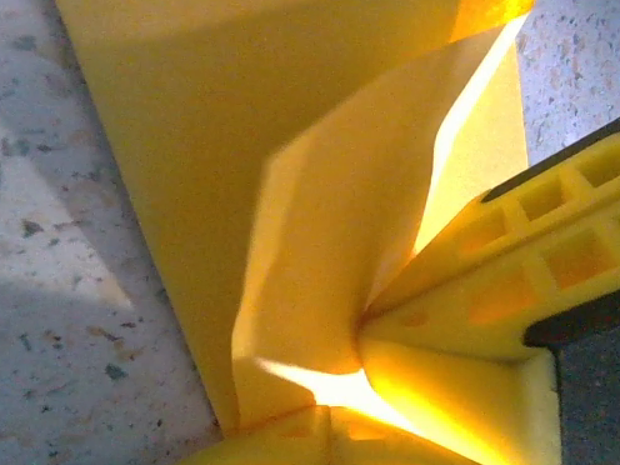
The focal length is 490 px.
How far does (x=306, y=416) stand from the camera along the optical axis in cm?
8.3

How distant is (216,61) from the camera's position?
7.1cm

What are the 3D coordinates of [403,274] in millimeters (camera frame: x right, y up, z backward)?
(18, -8, -93)

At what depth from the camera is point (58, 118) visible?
62 mm

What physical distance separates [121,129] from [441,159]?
0.211ft

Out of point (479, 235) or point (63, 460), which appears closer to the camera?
point (63, 460)

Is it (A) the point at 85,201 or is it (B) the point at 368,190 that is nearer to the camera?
(A) the point at 85,201

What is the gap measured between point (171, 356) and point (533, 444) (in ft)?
0.17

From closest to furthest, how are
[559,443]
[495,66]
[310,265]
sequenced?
[559,443] → [310,265] → [495,66]

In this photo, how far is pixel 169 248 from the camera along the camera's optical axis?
0.230 ft

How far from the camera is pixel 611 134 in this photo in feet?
0.28

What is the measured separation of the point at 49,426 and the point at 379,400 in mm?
59

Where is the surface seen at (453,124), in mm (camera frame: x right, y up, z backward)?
(30, 23, -102)

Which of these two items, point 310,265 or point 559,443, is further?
point 310,265

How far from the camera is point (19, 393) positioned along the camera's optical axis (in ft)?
0.20

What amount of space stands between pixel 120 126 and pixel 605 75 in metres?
0.14

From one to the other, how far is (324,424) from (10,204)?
2.21 inches

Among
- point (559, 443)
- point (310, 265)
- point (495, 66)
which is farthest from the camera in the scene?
point (495, 66)

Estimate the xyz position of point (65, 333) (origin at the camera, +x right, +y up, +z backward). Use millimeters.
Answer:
(-33, -13, -65)

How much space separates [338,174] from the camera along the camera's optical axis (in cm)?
8.3

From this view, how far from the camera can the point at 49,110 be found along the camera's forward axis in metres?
0.06

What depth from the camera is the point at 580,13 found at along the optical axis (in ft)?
0.43

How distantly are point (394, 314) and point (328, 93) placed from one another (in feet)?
0.13
